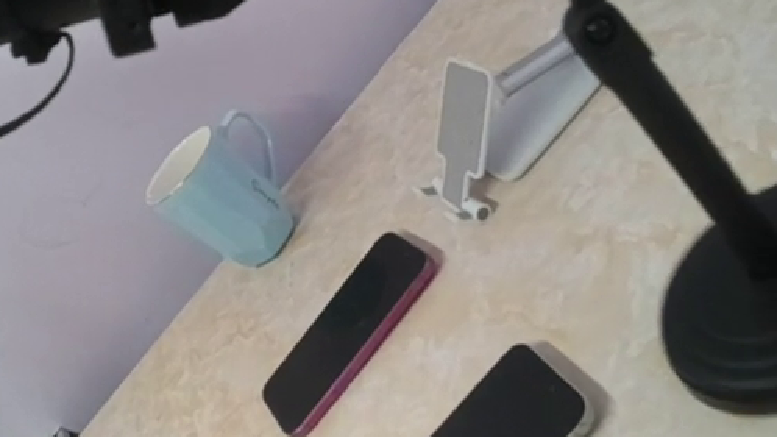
Of the cup and the phone at (389, 280), the one nearer the lens is the phone.
Measured point to point, the cup at (233, 206) and the white holder at (510, 139) are 23.5 cm apart.
From the image, the width of the cup is estimated at 12.0 cm.
